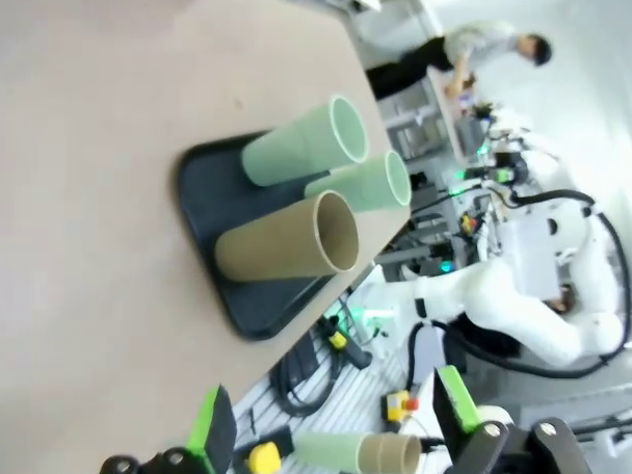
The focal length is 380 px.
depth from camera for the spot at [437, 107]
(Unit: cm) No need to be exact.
203
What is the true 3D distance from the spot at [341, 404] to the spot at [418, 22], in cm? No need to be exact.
359
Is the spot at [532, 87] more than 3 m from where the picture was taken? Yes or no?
Yes
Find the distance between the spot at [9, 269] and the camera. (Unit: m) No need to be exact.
0.25
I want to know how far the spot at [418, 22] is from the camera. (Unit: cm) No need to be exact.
323
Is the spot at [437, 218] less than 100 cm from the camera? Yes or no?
No
